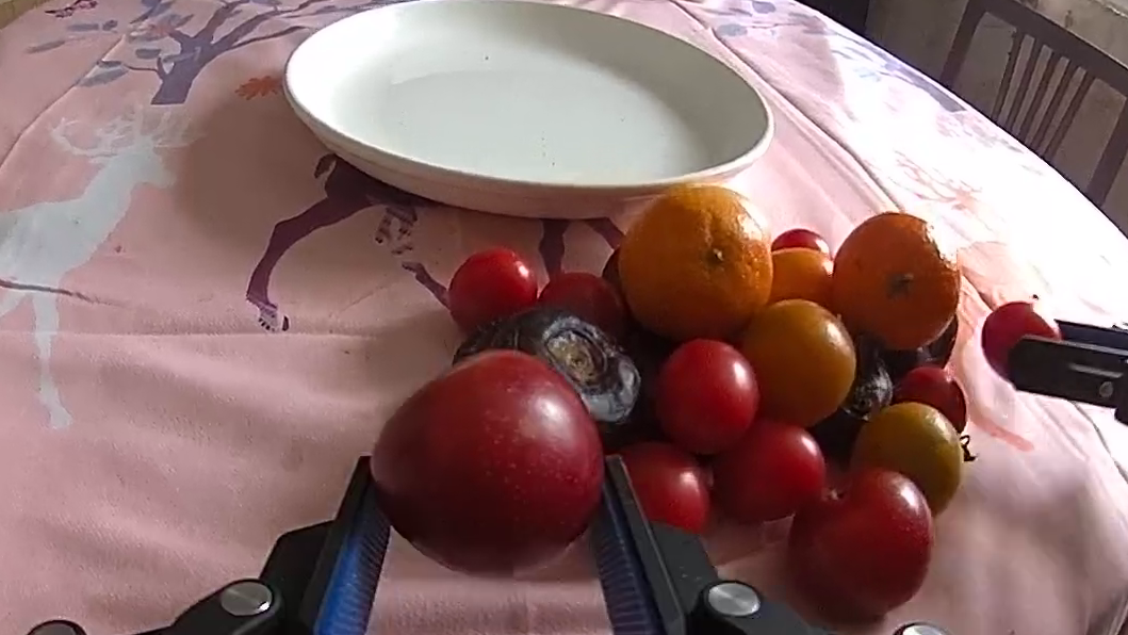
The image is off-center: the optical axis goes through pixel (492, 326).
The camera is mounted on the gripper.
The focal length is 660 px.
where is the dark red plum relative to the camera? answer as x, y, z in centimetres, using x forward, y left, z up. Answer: (9.7, 0.0, -2.2)
